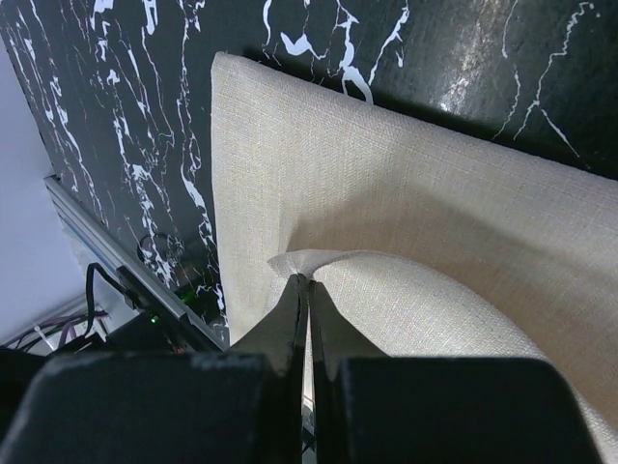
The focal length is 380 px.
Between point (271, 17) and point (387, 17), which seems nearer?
point (387, 17)

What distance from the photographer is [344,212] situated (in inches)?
6.46

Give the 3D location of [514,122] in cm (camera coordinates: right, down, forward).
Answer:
(6.2, -3.5, 11.6)

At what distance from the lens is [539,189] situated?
11.4 cm

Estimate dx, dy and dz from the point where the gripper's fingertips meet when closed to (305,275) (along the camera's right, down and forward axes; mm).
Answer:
(-1, -3, 3)

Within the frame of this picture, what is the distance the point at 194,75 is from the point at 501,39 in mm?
161

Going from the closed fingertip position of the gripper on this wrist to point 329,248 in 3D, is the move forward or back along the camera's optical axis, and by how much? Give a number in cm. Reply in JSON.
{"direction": "forward", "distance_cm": 3.0}

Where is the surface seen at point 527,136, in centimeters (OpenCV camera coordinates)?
(6.6, -3.1, 11.6)

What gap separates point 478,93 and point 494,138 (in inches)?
0.61

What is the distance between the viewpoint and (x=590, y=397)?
12.9 cm

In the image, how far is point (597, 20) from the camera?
0.093 m

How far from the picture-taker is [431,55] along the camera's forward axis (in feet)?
0.404

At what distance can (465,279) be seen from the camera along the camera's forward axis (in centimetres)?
14.3

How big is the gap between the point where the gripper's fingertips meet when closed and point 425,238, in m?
0.049

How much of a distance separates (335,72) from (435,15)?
4.5 centimetres

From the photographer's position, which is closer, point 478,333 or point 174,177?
point 478,333

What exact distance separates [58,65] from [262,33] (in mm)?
269

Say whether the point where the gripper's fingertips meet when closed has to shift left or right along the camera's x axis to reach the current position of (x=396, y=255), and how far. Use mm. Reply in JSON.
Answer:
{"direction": "right", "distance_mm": 36}

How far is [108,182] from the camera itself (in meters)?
0.387

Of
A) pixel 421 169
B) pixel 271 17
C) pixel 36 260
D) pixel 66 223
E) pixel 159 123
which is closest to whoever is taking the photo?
pixel 421 169

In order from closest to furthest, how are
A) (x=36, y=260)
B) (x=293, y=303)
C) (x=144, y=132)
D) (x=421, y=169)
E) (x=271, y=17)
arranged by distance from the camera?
(x=293, y=303), (x=421, y=169), (x=271, y=17), (x=144, y=132), (x=36, y=260)

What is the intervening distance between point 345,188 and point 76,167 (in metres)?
0.404

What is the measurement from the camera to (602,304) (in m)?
0.115

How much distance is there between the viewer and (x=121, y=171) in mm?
349

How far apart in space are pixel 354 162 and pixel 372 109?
21 millimetres

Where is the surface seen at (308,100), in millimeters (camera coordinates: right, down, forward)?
(-2, -54, 151)

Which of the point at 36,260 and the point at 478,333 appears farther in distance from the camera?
the point at 36,260
